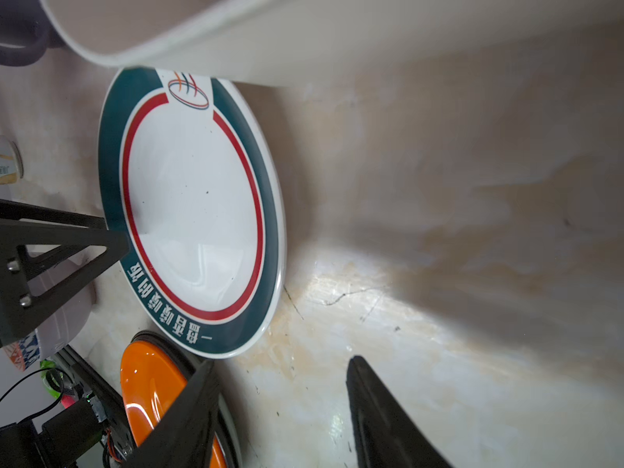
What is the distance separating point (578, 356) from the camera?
0.096 m

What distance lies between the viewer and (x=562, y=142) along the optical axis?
8.4cm

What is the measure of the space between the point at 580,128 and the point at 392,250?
6.4cm

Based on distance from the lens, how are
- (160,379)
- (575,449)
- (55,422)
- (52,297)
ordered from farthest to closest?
(55,422) > (160,379) > (52,297) > (575,449)

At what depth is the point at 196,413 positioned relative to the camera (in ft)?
0.231

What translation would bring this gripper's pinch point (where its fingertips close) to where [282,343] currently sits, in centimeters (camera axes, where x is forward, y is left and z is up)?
(6.6, 0.7, -1.6)

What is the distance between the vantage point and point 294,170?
127mm

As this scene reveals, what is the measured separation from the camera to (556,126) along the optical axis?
0.273ft

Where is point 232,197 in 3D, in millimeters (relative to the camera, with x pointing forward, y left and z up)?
(144, 46, 19)

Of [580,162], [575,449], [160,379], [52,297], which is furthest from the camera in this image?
[160,379]

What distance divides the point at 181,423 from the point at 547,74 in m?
0.133

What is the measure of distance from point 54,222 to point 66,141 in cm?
10.8

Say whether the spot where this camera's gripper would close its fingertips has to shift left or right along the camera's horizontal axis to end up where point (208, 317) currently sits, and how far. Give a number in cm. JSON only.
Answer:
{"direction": "left", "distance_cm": 6.0}

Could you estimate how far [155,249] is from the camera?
0.197 metres

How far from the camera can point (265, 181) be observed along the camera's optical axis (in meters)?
0.116

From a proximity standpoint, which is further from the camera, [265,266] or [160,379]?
[160,379]

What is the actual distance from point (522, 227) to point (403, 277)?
0.042 metres

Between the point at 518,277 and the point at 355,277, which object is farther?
the point at 355,277

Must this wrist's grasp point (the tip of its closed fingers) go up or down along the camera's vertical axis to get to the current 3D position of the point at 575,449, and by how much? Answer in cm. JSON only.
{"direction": "down", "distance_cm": 2.2}

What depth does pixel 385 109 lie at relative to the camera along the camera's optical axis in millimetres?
102

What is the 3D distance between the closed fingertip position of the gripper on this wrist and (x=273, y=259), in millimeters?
49

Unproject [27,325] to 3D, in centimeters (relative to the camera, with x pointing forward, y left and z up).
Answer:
(14.3, 17.3, -5.2)

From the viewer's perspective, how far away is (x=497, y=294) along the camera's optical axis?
102 mm

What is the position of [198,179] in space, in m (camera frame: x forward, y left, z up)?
(0.153, 0.070, 0.032)

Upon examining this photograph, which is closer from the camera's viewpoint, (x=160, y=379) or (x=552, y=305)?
(x=552, y=305)

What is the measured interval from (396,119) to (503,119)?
3.2cm

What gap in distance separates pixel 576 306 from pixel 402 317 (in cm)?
5.3
